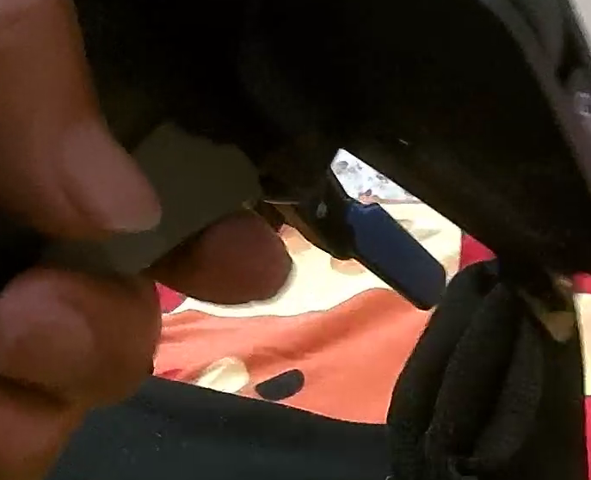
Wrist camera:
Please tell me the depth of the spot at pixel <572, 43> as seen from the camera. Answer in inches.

2.6

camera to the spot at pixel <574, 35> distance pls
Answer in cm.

6.6

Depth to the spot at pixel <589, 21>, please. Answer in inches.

46.6

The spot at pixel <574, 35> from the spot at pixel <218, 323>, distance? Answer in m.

0.377

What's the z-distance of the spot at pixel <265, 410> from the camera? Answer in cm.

23.7

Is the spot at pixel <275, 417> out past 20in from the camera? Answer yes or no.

No

